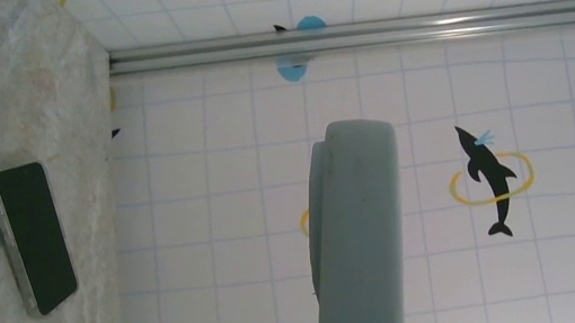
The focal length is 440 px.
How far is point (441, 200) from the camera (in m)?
0.691
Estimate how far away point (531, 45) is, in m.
0.722
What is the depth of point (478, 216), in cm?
68.8
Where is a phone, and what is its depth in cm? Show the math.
Position in the image: (18, 187)
Edges: (11, 163), (53, 310)
Size in pixels = √((53 − 11)² + (310 − 163)²) = 153 px
Physical size ≈ 14.8 cm
Distance from the camera = focal length × physical size ÷ size in pixels = 440 × 14.8 ÷ 153 = 42.6 cm
